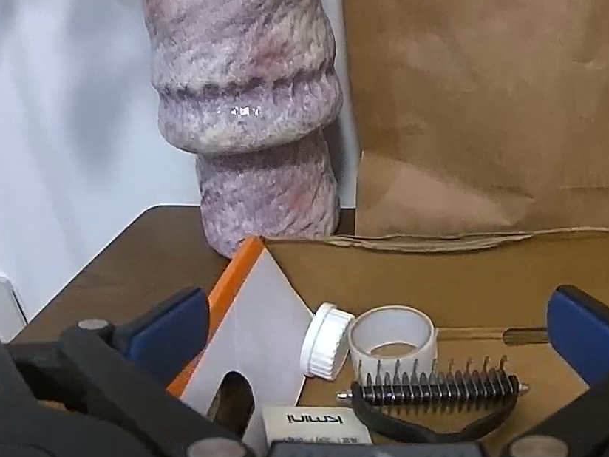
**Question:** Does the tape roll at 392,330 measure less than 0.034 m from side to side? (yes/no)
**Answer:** No

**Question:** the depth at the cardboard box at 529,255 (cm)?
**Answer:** About 27.6 cm

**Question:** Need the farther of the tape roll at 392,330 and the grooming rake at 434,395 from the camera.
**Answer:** The tape roll

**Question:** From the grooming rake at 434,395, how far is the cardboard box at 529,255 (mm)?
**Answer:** About 88 mm

